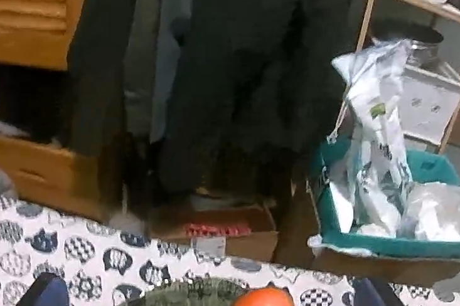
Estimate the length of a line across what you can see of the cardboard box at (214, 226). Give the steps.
Real span ≈ 30.1 cm
Opposite edges: (151, 216), (277, 236)
Span in the image = √((277 − 151)² + (236 − 216)²) = 128 px
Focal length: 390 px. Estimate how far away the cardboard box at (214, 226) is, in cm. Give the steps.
Distance from the camera = focal length × real span ÷ span in the image = 390 × 30.1 ÷ 128 = 91.7 cm
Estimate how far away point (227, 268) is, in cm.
47.0
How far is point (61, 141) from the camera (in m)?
0.89
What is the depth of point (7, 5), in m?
0.65
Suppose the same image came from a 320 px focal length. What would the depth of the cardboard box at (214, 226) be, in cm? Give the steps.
Distance from the camera = focal length × real span ÷ span in the image = 320 × 30.1 ÷ 128 = 75.2 cm
